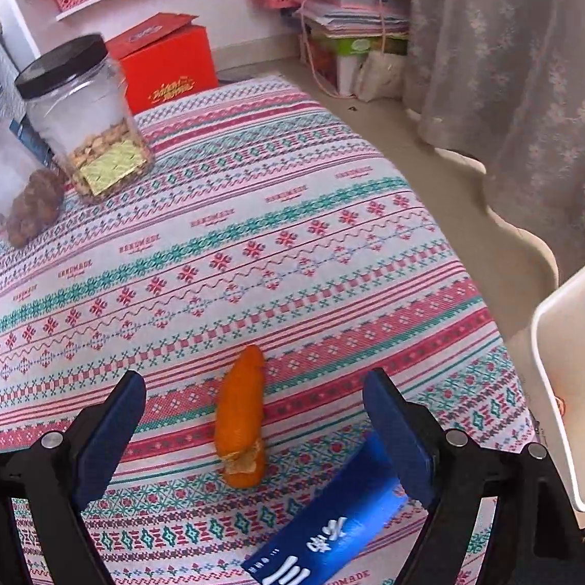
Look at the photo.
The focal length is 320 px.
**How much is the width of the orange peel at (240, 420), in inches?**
Approximately 1.1 in.

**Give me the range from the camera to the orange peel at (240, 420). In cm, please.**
17.3 cm or so.

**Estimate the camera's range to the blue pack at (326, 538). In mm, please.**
Looks like 112 mm.

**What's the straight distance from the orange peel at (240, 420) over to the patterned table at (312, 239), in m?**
It comes to 0.149 m.

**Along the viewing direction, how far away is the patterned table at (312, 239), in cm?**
Its depth is about 24.8 cm.

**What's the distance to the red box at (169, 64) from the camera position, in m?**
Roughly 0.578 m from the viewpoint.

